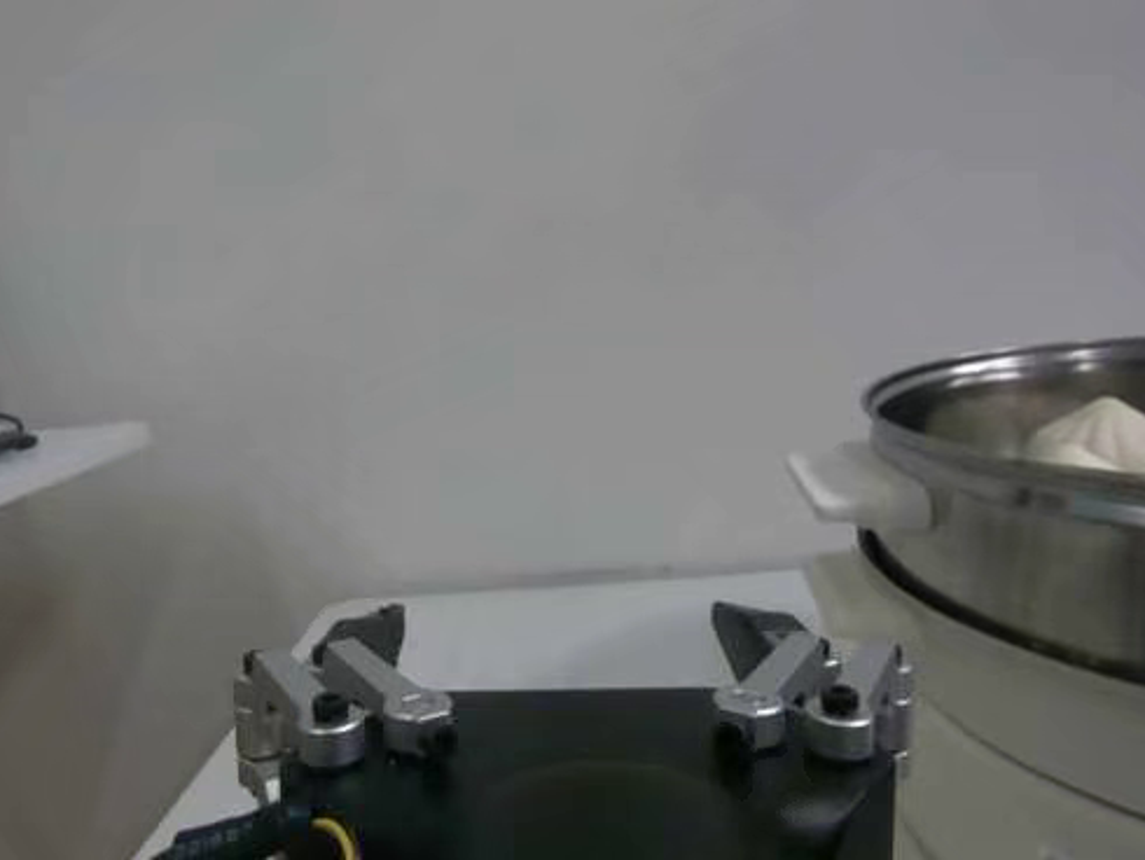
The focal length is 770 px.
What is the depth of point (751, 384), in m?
0.691
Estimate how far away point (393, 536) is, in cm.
76.1
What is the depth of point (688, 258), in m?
0.672
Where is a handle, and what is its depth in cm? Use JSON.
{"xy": [858, 491], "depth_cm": 32.8}
